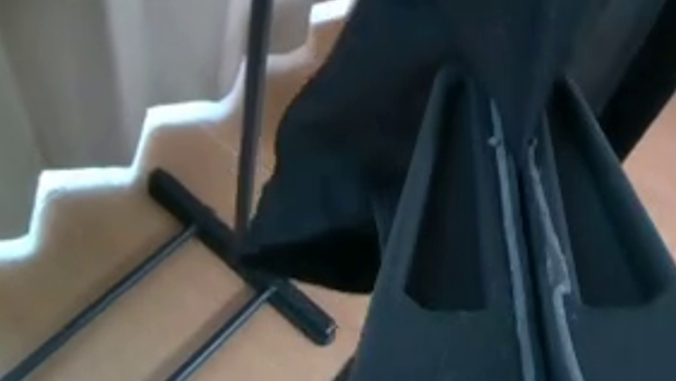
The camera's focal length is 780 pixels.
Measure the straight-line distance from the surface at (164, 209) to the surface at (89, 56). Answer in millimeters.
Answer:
337 millimeters.
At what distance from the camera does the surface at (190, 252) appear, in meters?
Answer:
1.305 meters.
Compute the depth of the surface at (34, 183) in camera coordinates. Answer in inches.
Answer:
48.4 inches.
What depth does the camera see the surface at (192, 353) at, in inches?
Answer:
47.8 inches.
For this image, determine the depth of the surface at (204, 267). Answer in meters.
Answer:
1.297 meters.
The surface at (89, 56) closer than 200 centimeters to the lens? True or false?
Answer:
True.
